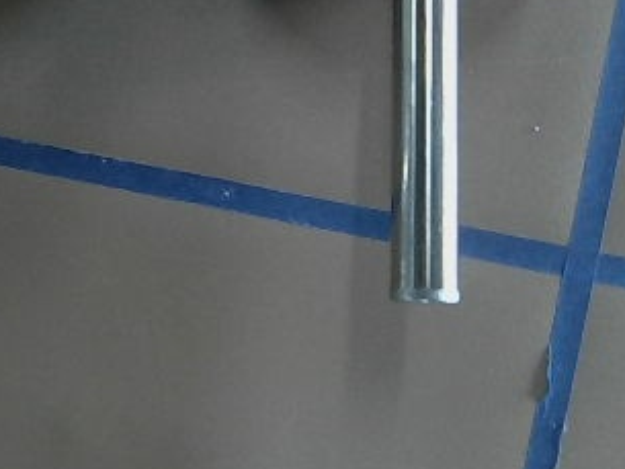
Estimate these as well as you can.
The spot at pixel (152,220) is at a depth of 0.316 m.
The scene depth at the spot at pixel (68,193) is 0.313 m.
The camera is separated from the spot at pixel (70,87) by 0.312 m.
Relative to the camera, the spot at pixel (21,142) sits at a depth of 0.311 m.
The camera sees the spot at pixel (109,246) at a depth of 0.315 m.
